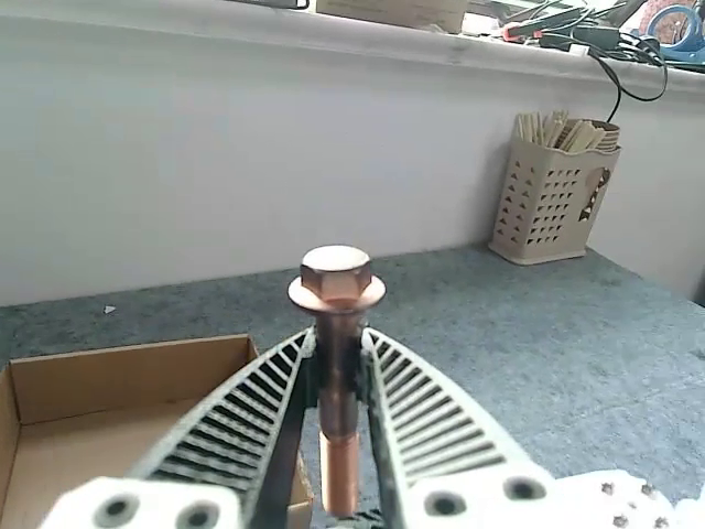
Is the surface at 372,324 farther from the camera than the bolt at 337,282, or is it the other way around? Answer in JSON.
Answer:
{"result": "surface at 372,324"}
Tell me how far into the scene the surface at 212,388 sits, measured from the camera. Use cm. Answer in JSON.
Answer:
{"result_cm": 37.4}
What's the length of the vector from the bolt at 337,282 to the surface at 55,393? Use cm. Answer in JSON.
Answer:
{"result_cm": 30.5}
